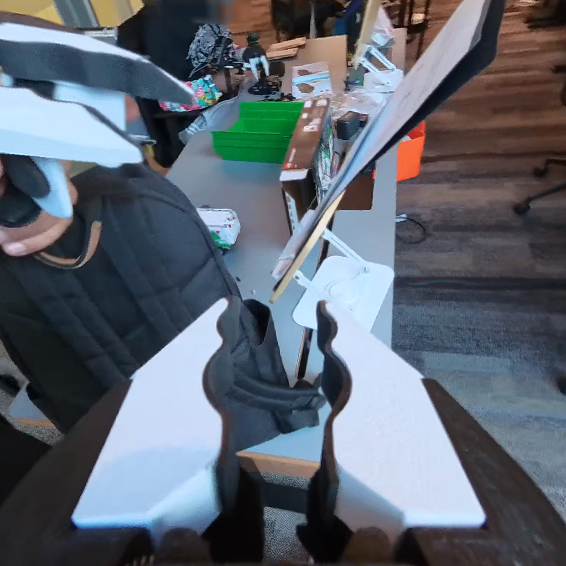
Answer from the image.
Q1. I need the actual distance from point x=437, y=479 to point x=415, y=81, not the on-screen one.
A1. 54.5 cm

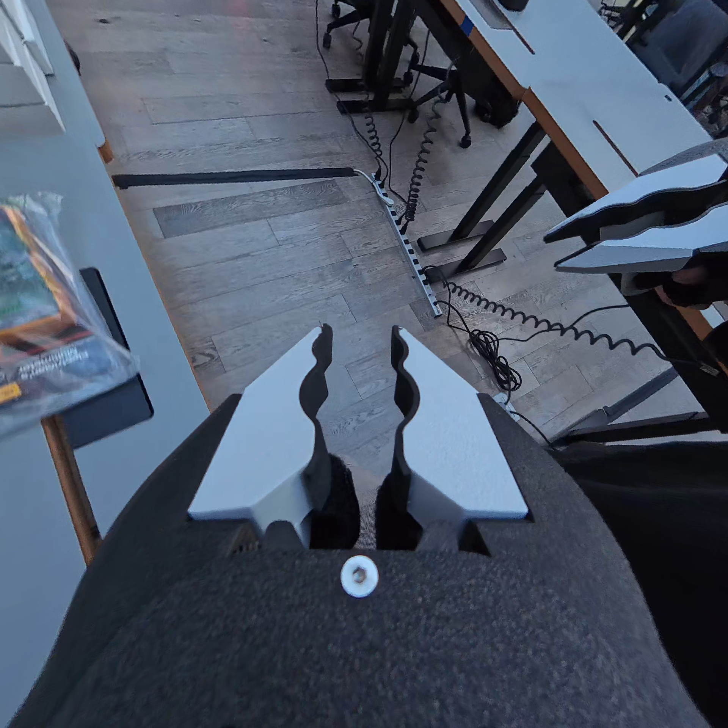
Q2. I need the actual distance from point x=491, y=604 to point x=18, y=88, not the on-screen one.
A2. 84.3 cm

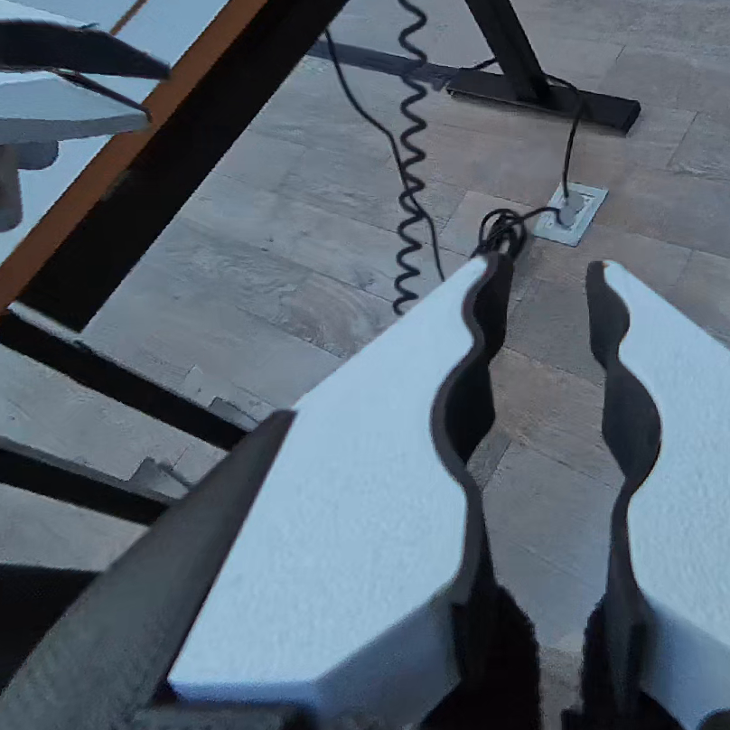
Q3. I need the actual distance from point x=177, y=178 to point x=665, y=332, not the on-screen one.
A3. 91.9 cm

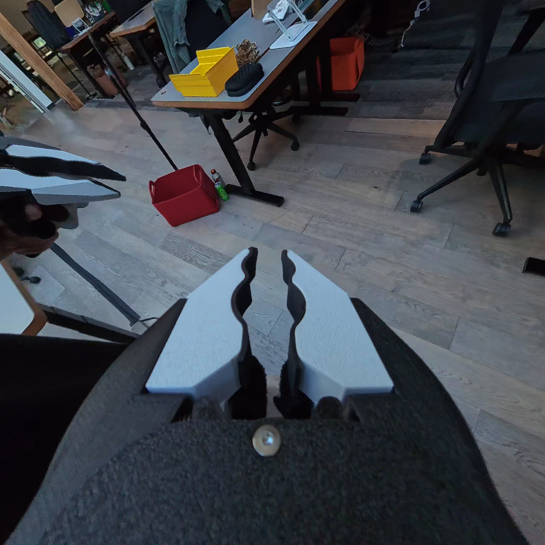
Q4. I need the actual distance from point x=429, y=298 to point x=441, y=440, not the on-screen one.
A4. 130.1 cm

